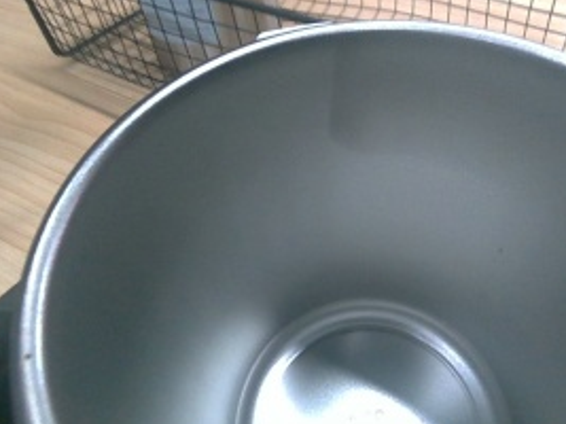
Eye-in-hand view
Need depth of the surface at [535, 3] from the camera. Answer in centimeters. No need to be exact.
The camera is 33 cm from the surface at [535, 3].
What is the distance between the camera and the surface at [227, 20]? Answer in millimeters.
269 mm.
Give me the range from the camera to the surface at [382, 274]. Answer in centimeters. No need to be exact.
13 cm or so.
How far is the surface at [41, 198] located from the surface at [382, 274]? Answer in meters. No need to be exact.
Estimated: 0.20 m.
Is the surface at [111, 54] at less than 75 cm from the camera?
yes
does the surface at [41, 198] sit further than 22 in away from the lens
no
